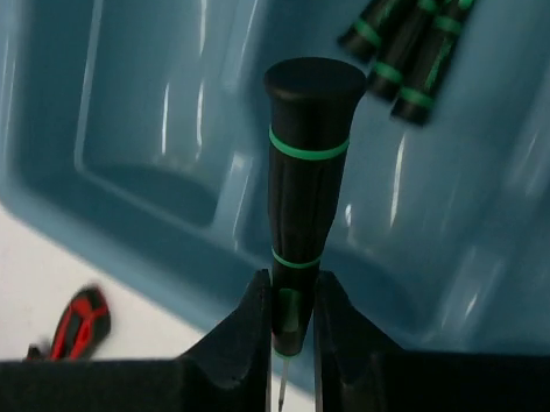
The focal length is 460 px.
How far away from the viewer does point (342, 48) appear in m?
0.229

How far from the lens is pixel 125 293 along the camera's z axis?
0.359 metres

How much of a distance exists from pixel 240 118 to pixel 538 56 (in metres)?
0.132

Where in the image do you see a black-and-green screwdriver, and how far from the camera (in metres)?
(310, 162), 0.090 metres

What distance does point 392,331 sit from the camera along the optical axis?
0.205 metres

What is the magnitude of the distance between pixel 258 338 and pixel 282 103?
0.046 metres

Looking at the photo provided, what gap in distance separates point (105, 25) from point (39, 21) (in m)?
0.036

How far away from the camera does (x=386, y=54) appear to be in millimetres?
221

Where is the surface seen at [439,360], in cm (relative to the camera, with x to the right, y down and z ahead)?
(1.2, 1.2, 3.4)

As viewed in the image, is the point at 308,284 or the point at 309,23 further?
the point at 309,23

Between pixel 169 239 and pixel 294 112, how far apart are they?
0.558 feet

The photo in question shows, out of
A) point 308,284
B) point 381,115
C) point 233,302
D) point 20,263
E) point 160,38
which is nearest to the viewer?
point 308,284

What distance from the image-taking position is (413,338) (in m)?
0.200

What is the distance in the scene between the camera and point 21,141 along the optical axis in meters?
0.257

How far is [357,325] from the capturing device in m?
0.096

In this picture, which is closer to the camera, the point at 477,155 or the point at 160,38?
the point at 477,155

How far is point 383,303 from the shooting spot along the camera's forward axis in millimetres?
223

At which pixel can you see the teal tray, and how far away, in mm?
(48, 104), 259 mm

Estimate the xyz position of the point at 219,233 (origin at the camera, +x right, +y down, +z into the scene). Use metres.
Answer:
(-0.028, 0.014, 0.238)
